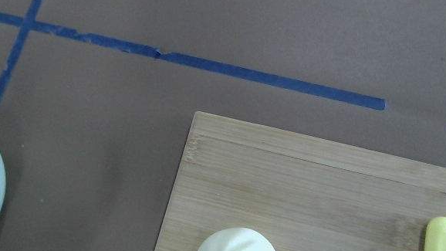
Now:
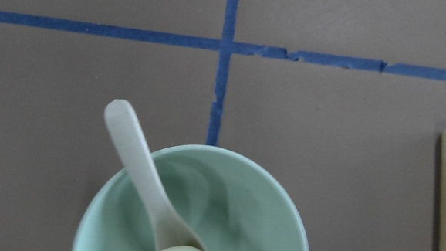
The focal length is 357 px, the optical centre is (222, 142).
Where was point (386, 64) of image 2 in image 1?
[161, 52]
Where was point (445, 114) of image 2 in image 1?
[204, 102]
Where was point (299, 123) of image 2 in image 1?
[71, 96]
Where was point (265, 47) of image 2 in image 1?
[60, 27]
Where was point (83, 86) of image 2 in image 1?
out of view
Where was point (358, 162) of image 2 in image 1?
[114, 135]
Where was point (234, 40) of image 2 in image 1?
[36, 19]
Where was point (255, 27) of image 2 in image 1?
[56, 10]
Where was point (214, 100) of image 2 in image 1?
[5, 69]
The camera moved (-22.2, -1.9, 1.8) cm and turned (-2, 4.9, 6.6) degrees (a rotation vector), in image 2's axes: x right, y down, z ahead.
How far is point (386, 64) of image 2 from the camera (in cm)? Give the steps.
Match in image 1: (161, 52)
Lens distortion: small
Corrected for the turn = (161, 52) rotated by (2, -4.9, -6.6) degrees = (117, 46)
Shift in x = 117 - 386 = -269 px
Pixels from centre = 117 - 222 = -105 px
Depth = (focal length * move right - pixels from centre * move ahead) / shift = (357 * (-22.2) - (-105) * 1.8) / (-269) = (-7925.4 - (-189)) / (-269) = -7736.4 / (-269) = 28.8 cm
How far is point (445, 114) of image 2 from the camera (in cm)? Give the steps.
Match in image 1: (204, 102)
Lens distortion: small
Corrected for the turn = (204, 102) rotated by (2, -4.9, -6.6) degrees = (168, 93)
Shift in x = 168 - 445 = -277 px
Pixels from centre = 168 - 222 = -54 px
Depth = (focal length * move right - pixels from centre * move ahead) / shift = (357 * (-22.2) - (-54) * 1.8) / (-277) = (-7925.4 - (-97.2)) / (-277) = -7828.2 / (-277) = 28.3 cm
